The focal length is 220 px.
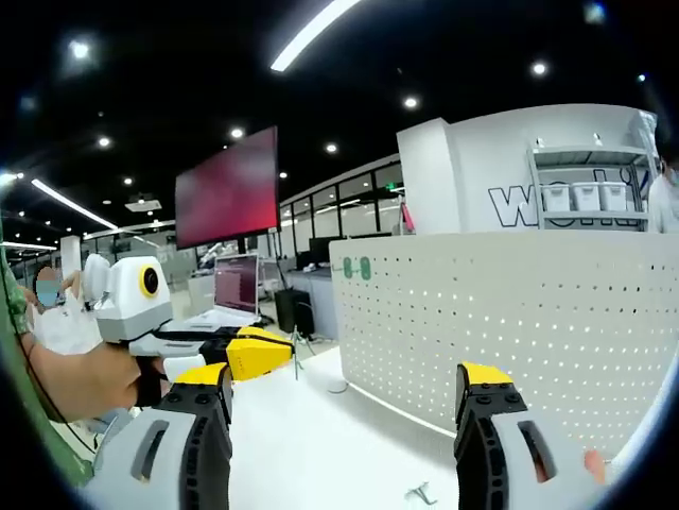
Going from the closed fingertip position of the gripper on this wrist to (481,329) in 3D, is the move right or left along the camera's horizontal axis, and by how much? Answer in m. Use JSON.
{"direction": "right", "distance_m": 0.181}

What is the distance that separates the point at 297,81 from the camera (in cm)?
197.2

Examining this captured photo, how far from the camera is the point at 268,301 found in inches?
179.54

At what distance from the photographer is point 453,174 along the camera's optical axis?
2213mm

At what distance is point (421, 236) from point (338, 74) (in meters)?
2.736

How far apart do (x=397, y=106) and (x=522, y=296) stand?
3.488m

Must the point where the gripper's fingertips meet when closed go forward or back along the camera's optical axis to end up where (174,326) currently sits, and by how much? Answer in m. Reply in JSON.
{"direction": "forward", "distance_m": 0.030}

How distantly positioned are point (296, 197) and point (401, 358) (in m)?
5.730

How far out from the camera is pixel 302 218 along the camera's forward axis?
18.117 ft

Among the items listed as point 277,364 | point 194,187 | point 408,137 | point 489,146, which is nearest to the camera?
point 277,364

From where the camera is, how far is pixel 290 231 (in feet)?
18.683

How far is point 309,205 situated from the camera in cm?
532.3

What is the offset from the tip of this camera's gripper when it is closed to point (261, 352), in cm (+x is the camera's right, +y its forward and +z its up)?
(-6.9, 1.4, -0.7)

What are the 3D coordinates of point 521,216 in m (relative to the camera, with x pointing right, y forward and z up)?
(1.974, 1.867, 0.520)

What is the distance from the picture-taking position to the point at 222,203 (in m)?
0.700

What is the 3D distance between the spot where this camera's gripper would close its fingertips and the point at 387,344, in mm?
307

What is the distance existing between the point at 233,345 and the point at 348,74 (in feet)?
9.664

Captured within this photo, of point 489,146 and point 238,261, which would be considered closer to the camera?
point 238,261

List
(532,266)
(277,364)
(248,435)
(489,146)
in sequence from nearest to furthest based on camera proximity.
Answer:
(277,364), (532,266), (248,435), (489,146)

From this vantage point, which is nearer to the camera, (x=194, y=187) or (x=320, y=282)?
(x=194, y=187)

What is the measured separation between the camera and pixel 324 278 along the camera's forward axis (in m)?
2.445

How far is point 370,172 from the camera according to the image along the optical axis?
4.126 metres

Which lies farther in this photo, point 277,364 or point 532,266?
point 532,266

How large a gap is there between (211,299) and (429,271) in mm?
4125

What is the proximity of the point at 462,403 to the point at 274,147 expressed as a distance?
735 mm

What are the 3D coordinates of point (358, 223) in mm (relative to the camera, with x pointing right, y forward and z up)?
(306, 4559, 810)

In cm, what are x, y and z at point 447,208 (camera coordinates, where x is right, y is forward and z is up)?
(119.4, 233.1, 62.4)
